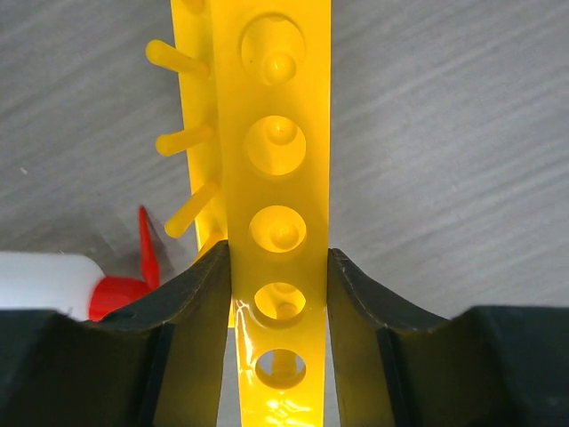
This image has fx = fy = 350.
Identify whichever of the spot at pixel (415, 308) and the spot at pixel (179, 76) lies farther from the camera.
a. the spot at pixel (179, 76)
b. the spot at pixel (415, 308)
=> a
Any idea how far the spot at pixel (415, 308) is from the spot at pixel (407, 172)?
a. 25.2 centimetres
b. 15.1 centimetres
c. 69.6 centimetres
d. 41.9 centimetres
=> b
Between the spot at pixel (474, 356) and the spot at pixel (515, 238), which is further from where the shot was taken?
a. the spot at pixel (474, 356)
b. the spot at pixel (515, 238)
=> b
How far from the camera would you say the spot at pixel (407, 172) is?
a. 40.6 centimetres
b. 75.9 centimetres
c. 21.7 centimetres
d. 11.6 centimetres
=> c
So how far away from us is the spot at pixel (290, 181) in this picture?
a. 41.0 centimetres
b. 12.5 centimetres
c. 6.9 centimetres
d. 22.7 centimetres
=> b
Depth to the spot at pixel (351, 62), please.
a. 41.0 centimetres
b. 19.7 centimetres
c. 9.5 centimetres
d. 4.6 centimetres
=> b
